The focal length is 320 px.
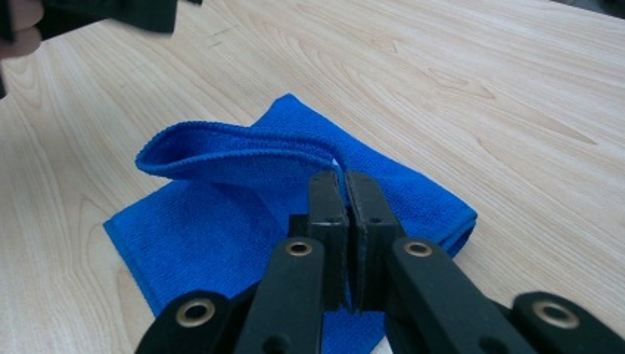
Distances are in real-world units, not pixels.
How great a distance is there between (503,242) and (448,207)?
0.04 m

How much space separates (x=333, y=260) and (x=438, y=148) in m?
0.18

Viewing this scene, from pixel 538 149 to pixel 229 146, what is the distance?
0.674ft

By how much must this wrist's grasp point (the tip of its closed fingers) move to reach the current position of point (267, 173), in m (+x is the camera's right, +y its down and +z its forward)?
(-0.026, -0.008, 0.012)

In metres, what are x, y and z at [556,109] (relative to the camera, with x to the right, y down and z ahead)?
(0.183, -0.050, 0.238)

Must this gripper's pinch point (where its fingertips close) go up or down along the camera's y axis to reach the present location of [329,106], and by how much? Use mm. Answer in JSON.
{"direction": "up", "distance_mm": 63}

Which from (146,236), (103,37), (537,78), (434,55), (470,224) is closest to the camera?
(470,224)

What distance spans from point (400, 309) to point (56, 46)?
46.6 centimetres

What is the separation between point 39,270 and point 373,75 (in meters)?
0.28

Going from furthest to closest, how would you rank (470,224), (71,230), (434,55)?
(434,55) → (71,230) → (470,224)

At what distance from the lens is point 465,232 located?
168 mm

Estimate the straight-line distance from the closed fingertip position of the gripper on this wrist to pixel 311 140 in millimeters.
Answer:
22

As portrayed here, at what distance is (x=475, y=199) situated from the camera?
0.641 ft

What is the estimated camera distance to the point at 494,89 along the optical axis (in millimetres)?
259

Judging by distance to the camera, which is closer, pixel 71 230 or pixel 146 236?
pixel 146 236

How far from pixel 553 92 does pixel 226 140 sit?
259 millimetres

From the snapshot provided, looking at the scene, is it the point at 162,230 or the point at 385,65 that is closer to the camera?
the point at 162,230

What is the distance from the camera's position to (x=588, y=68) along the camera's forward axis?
0.875 ft

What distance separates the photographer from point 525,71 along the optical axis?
27.0cm

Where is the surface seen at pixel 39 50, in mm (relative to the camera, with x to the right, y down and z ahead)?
(-310, -143, 362)

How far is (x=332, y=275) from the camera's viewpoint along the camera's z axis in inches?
2.91

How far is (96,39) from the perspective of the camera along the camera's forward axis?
36.9 cm

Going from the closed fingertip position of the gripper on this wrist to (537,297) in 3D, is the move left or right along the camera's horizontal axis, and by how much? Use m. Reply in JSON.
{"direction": "right", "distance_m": 0.030}

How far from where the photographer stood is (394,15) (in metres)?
0.35

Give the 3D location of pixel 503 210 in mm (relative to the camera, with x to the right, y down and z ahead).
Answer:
(114, 20, 189)

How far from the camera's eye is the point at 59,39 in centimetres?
37.6
